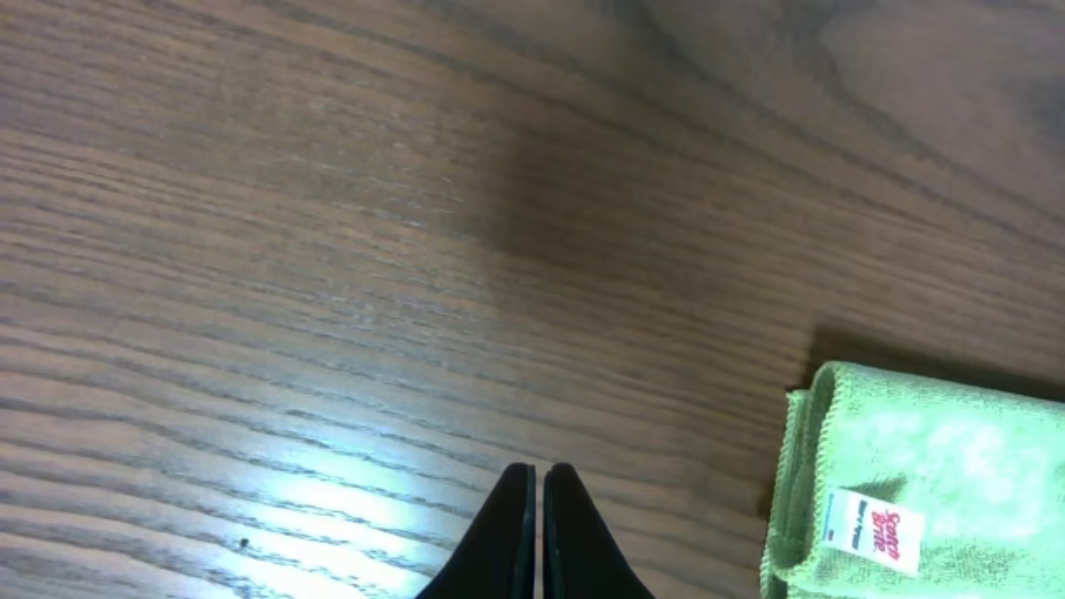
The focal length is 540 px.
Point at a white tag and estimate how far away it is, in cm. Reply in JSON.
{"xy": [874, 529], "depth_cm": 19.7}
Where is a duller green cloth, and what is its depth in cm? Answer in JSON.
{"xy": [944, 448], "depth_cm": 19.7}
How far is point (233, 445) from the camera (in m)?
0.185
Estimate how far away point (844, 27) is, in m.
0.206
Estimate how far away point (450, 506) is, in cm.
19.5
